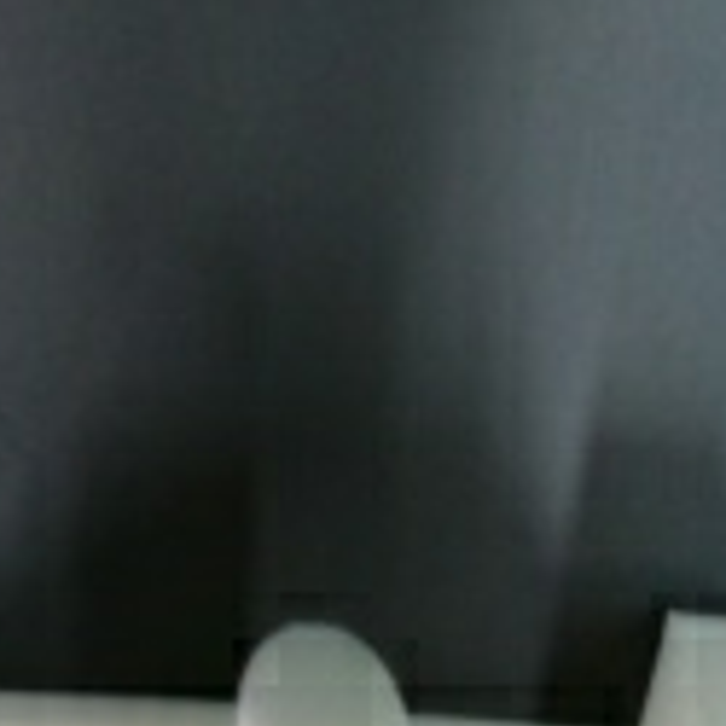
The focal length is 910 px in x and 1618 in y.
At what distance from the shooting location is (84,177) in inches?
4.42

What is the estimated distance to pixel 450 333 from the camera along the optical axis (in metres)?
0.127

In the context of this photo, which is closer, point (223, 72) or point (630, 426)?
point (223, 72)

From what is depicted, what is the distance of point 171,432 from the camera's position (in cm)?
12.4

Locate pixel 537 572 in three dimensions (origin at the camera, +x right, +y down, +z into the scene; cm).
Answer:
(2.6, 1.8, 14.2)

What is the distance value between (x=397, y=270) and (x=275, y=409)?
0.020m

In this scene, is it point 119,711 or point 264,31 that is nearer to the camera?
point 264,31

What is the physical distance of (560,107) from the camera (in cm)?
12.1

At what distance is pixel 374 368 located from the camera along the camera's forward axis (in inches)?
5.00

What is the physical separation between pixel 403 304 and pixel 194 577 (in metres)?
0.038

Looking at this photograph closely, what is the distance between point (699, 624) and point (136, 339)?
0.090m

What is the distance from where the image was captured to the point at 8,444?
0.396ft

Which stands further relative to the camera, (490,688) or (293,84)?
(490,688)

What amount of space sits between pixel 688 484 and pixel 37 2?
0.100m

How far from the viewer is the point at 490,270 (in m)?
0.126

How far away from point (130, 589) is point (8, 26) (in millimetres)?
48

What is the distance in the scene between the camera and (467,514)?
0.136 m

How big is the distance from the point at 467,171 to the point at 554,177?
0.039 ft

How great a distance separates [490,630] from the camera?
0.471ft

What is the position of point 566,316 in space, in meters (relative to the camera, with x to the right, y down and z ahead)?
(0.028, -0.004, 0.130)

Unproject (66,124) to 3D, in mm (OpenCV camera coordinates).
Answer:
(-36, -16, 110)
